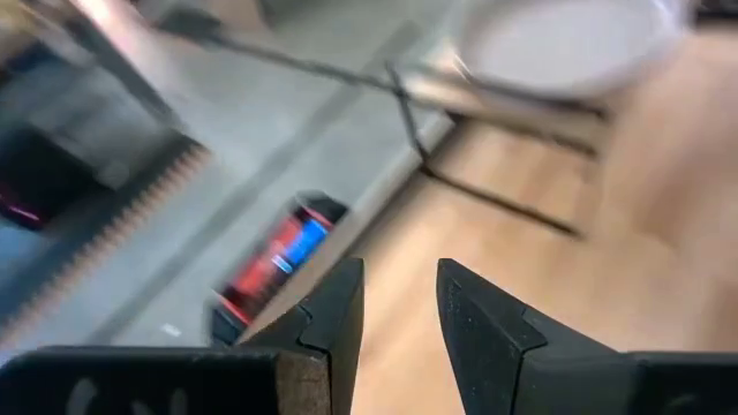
Q: remaining TCP advance to the white plate at (565, 47)?
A: Roughly 27.0 cm.
Q: Vertical offset of the white plate at (565, 47) w.r.t. gripper axis, end-effector frame.
A: Looks like 8.0 cm up.
Q: Compared with the jaws, is the white plate at (565, 47) on the left or the right?
A: Right, I think.
